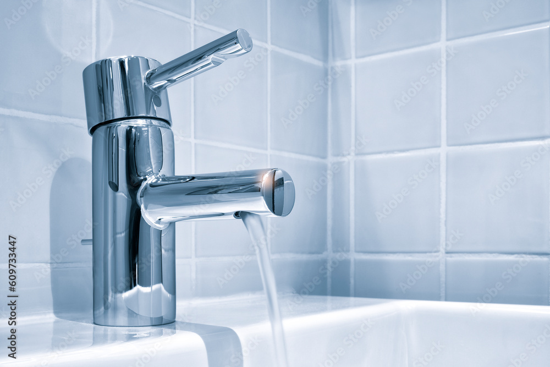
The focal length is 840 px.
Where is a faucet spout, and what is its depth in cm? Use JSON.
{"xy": [215, 196], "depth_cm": 45.5}
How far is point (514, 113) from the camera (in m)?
0.677
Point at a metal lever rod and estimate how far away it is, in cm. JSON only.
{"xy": [199, 60], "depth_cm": 47.9}
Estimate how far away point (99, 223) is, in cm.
50.3
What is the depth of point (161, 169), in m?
0.502
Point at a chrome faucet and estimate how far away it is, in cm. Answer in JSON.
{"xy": [153, 183], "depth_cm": 48.9}
